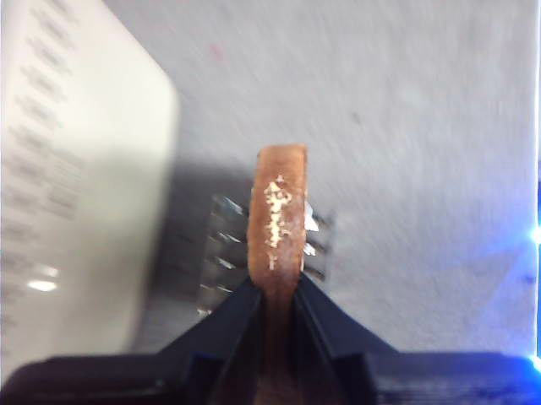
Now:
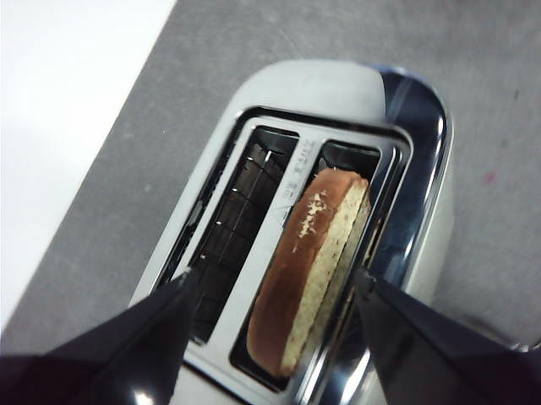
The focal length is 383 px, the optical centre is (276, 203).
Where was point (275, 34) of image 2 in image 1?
out of view
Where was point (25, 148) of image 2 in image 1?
out of view
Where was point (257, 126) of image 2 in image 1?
out of view
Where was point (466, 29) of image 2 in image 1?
out of view
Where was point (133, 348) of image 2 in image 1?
on the gripper
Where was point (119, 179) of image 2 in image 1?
out of view
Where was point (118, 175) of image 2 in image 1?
out of view
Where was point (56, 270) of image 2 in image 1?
out of view
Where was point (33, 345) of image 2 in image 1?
out of view
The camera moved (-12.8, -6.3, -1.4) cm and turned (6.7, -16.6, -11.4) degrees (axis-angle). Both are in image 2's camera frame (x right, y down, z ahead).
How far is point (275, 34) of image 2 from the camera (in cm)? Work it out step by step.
In image 1: out of view, so can't triangulate
Depth by eye: about 54.3 cm
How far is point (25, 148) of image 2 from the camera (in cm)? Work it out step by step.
In image 1: out of view, so can't triangulate
Depth by eye: about 52.0 cm
